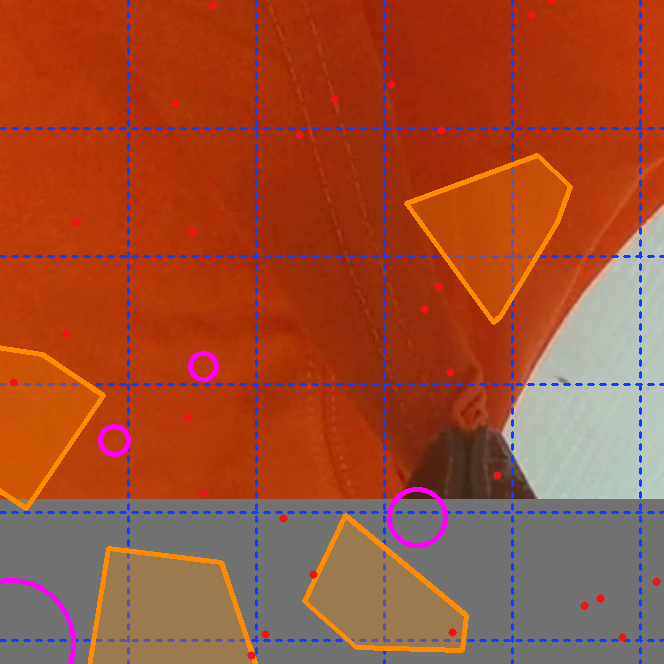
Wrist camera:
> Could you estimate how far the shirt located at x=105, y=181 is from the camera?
The depth is 219 mm.
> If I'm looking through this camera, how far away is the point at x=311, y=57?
Somewhere near 192 mm.
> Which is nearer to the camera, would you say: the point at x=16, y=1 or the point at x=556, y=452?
Closer: the point at x=16, y=1
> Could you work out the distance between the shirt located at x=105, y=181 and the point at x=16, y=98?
Approximately 26 mm.
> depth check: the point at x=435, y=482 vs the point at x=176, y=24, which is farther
The point at x=176, y=24.
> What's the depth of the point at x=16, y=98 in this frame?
The camera is 213 mm from the point at x=16, y=98.
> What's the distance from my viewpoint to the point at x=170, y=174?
It's about 218 mm away.
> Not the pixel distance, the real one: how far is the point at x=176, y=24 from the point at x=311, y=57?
My estimate is 30 mm.
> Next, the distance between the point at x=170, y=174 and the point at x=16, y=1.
Somewhere around 48 mm.
